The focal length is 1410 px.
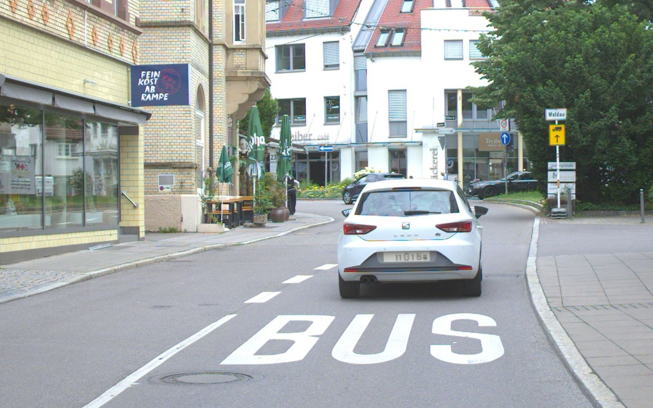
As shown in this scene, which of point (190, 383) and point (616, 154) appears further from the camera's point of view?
point (616, 154)

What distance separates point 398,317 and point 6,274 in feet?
27.4

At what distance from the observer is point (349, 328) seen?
46.4 ft

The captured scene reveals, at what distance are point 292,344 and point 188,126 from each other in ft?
83.6

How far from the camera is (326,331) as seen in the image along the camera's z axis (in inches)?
551

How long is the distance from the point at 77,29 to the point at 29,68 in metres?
3.10

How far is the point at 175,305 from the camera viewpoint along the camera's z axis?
55.7 ft

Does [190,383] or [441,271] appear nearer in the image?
[190,383]

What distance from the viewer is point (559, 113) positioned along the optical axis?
1594 inches

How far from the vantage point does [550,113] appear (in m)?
41.4

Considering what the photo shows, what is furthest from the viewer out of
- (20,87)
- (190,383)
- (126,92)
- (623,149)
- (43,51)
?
(623,149)

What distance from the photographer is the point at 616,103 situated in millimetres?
41444

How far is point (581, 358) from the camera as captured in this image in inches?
447

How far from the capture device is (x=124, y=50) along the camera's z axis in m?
29.7

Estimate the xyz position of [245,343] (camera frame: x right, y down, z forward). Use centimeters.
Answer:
(-75, 129, 1311)

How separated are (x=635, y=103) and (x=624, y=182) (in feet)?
12.3

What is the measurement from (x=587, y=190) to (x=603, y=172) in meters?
2.23

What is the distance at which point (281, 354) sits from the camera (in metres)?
12.2

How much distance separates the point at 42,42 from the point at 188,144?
13.8 meters

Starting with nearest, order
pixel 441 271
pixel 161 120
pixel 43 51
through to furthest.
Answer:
pixel 441 271 < pixel 43 51 < pixel 161 120

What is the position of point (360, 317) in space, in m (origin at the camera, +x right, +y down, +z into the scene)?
(0.36, 1.21, 15.24)

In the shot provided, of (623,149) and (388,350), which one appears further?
(623,149)

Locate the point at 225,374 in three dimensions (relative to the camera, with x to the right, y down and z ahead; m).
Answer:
(-0.79, 1.32, 11.04)
